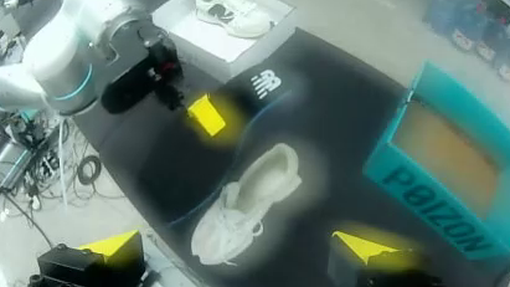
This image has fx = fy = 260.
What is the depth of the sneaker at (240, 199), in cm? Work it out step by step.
Real span ≈ 9.8 cm
Edges: (225, 187), (264, 219)
Span in pixels = √((264 - 225)² + (219 - 187)²) = 50 px
Depth = focal length × real span / span in pixels = 260 × 9.8 / 50 = 51.0 cm
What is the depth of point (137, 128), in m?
0.673
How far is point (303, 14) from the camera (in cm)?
192.6
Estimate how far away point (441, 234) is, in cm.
45.1
